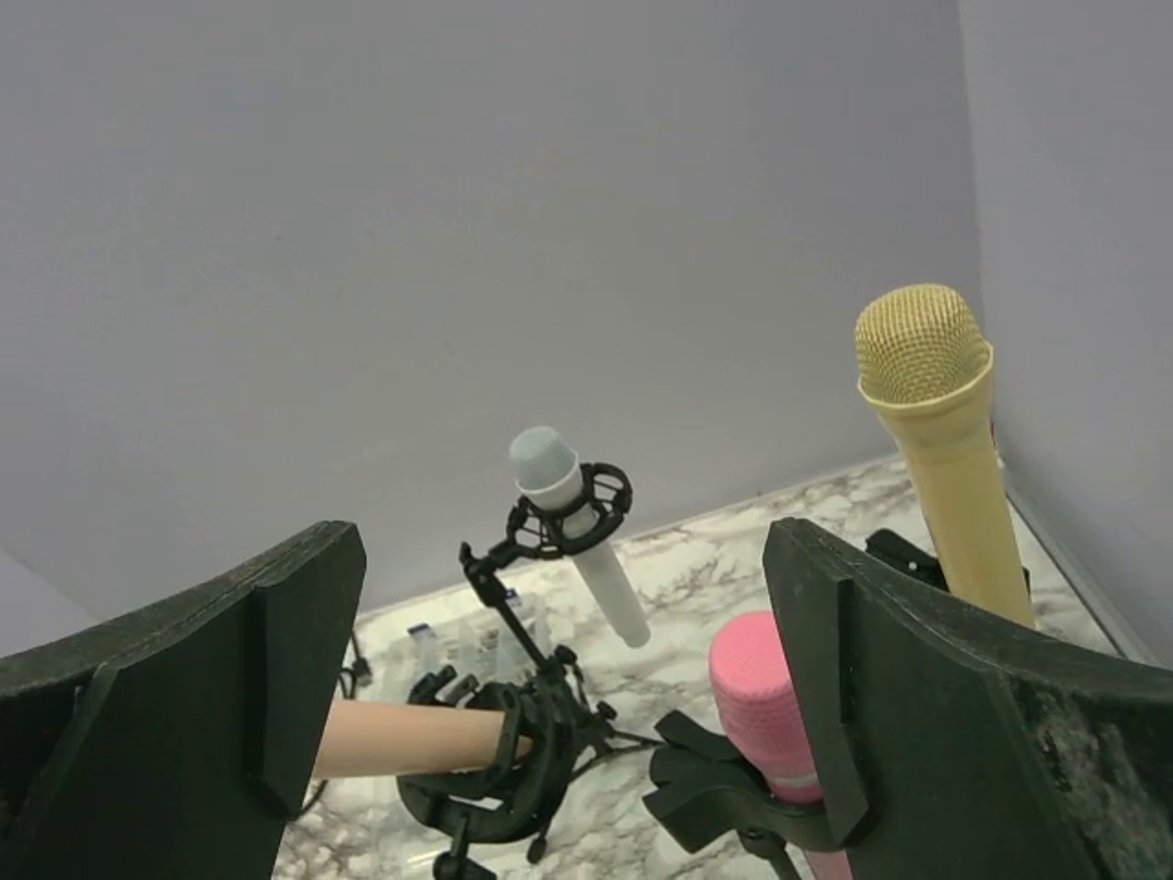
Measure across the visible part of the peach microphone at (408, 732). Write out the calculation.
Real size ≈ 3.5 cm
Opposite edges: (408, 704), (408, 774)
Apparent size = 774 - 704 = 70 px
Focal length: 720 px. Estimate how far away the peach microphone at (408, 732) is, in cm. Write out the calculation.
Distance from the camera = focal length × real size / apparent size = 720 × 3.5 / 70 = 36.0 cm
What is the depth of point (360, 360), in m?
0.765
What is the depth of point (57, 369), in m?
0.757
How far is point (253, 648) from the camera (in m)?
0.102
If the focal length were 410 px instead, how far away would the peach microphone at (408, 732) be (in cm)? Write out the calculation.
Distance from the camera = focal length × real size / apparent size = 410 × 3.5 / 70 = 20.5 cm
